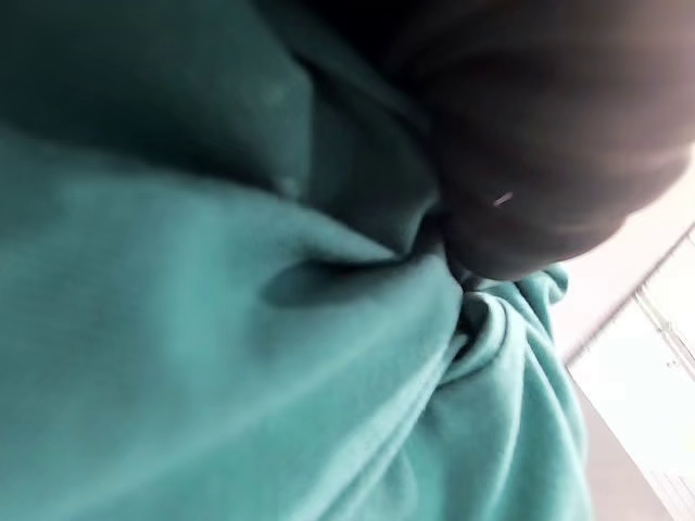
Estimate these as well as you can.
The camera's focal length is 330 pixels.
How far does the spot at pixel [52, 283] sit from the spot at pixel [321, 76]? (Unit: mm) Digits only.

59

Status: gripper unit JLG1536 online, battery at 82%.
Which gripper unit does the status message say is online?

JLG1536

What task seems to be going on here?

Handling or gripping fabric

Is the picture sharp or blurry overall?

Blurry

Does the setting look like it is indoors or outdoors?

Probably indoors

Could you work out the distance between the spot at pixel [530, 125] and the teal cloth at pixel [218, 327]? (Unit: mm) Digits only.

72

